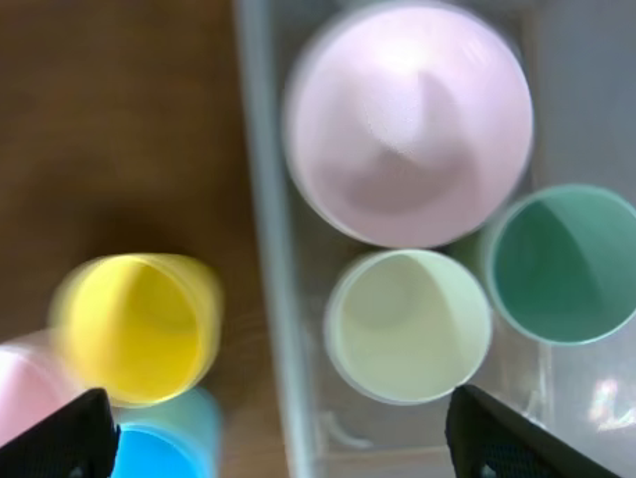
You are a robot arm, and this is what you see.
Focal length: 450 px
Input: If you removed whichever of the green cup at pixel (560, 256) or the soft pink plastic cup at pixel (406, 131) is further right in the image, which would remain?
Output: The soft pink plastic cup.
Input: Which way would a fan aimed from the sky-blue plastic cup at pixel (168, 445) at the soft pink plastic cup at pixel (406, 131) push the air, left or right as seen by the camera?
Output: Right.
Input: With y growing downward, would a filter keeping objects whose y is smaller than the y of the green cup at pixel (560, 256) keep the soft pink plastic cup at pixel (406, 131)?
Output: Yes.
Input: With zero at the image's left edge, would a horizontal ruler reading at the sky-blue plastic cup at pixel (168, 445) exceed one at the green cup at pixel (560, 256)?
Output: No.
